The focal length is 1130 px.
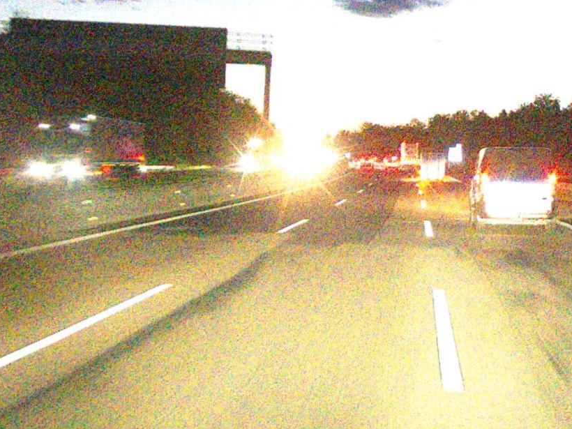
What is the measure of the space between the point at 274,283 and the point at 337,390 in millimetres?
6985

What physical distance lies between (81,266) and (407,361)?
9131 mm

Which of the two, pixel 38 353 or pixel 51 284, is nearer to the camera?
pixel 38 353

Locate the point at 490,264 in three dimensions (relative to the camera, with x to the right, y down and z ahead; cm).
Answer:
(328, 77, 1800)

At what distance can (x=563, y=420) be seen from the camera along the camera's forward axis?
23.0ft

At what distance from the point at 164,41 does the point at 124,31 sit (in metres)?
2.55

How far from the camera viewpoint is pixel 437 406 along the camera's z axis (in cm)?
736

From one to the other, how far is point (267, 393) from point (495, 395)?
1.57 metres

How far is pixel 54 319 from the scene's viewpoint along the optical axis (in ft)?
38.1

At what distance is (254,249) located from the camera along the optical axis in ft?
68.3

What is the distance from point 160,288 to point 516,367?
6589 millimetres

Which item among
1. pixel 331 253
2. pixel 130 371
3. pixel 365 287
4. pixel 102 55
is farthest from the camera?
pixel 102 55

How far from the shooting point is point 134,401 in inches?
299

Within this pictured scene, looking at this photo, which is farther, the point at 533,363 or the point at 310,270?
the point at 310,270

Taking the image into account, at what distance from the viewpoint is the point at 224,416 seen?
7.31 metres

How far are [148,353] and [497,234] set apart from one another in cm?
1667

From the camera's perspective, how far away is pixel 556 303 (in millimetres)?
12805

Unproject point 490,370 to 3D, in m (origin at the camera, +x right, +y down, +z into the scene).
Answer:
(1.57, 1.15, 8.62)

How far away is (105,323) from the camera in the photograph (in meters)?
11.4

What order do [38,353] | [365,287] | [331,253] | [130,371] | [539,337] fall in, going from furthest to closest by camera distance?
[331,253] > [365,287] > [539,337] > [38,353] > [130,371]

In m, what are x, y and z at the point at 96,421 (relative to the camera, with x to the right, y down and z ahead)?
(-1.12, 1.18, 7.02)

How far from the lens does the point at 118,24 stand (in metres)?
69.8
